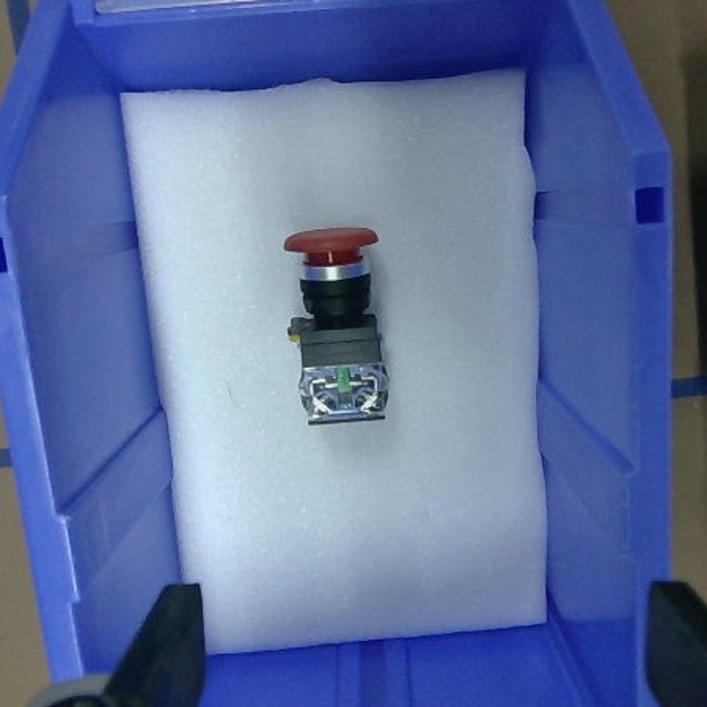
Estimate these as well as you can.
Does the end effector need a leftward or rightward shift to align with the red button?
Left
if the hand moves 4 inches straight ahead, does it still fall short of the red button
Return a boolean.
True
